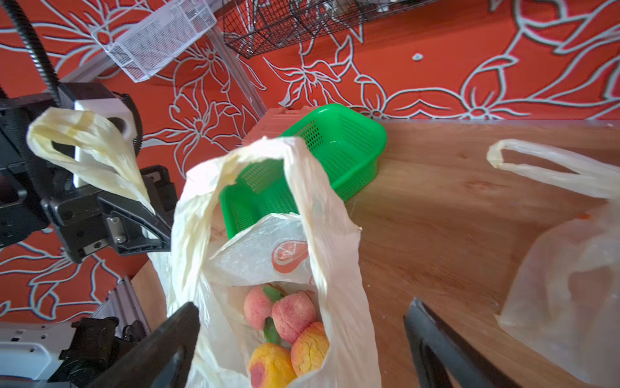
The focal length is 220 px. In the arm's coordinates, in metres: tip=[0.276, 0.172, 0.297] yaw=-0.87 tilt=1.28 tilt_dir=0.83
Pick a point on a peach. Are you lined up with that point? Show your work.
Peach: pixel (294, 311)
Going straight down, the gripper lands at: (394, 387)
Gap right in the image ≈ -0.104 m
Gap up in the image ≈ 0.072 m
Image right, in the arm's axes = (cos(yaw), sin(yaw)) = (cos(-0.87), sin(-0.87)) = (0.645, -0.764)
Image up, in the arm's axes = (-sin(yaw), cos(yaw)) = (0.764, 0.645)
Move = gap right * image right + gap up * image up = -0.104 * (0.645, -0.764) + 0.072 * (0.764, 0.645) = (-0.012, 0.126) m
New position = tip + move = (0.276, 0.172) + (-0.012, 0.126) = (0.264, 0.298) m
Distance to move = sqrt((-0.012)^2 + 0.126^2) = 0.127 m
Lined up (within 0.02 m)? 0.127 >= 0.02, so no
